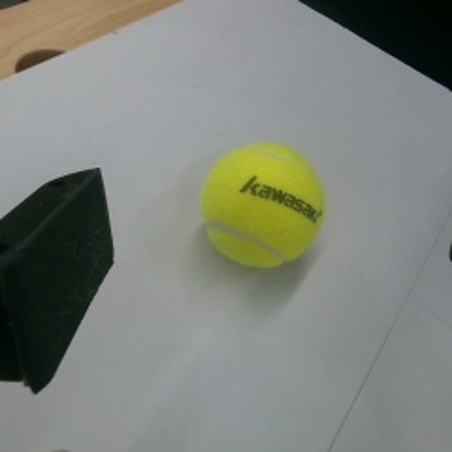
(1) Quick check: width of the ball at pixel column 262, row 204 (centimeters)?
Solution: 6
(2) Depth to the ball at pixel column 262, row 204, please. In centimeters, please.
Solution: 19
